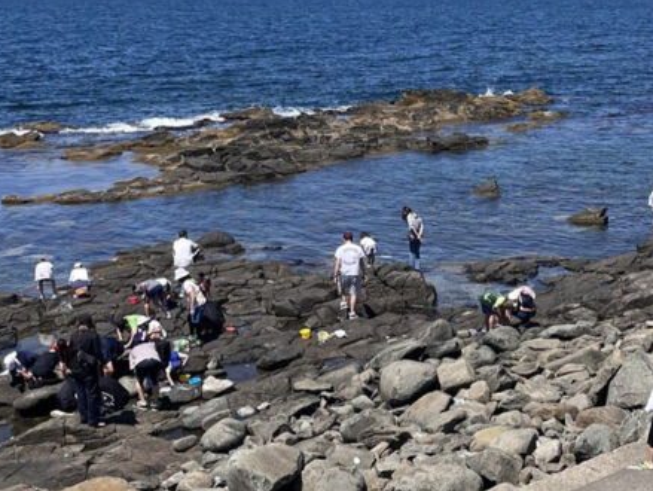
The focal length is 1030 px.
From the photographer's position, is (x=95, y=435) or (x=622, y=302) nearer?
(x=95, y=435)

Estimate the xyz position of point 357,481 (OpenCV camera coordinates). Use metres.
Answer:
(0.38, 2.87, 12.60)

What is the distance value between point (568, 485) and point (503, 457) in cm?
124

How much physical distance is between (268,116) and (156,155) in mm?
9174

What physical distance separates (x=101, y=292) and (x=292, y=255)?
581cm

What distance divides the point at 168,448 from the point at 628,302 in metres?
11.3

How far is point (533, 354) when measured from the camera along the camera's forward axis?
18.5m

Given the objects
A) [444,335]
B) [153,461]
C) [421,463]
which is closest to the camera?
[421,463]

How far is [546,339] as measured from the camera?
19.3 m

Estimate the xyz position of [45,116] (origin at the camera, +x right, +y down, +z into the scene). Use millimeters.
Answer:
(-15723, -7227, 58532)

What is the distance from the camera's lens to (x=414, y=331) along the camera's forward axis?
21.9 meters

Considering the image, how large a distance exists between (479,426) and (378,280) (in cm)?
1057

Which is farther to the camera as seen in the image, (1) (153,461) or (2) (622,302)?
(2) (622,302)

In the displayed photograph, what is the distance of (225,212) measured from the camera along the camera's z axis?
35458mm

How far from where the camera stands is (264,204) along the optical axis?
3628cm

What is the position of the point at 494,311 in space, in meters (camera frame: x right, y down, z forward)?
(3.44, 1.36, 20.93)

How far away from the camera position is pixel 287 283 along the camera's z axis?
25848 millimetres

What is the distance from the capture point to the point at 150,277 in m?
27.2

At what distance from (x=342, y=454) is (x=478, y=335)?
21.9 ft

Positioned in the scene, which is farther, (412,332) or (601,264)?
(601,264)

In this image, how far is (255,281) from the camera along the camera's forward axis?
26.4m

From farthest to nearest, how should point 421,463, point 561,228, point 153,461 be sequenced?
1. point 561,228
2. point 153,461
3. point 421,463

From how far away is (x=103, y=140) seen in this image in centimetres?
5016
